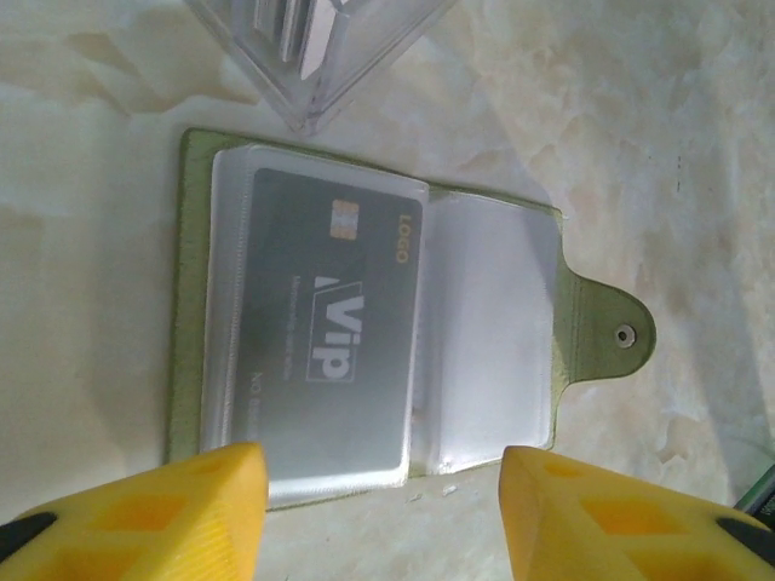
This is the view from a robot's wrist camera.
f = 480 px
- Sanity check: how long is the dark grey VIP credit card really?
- 8.5 centimetres
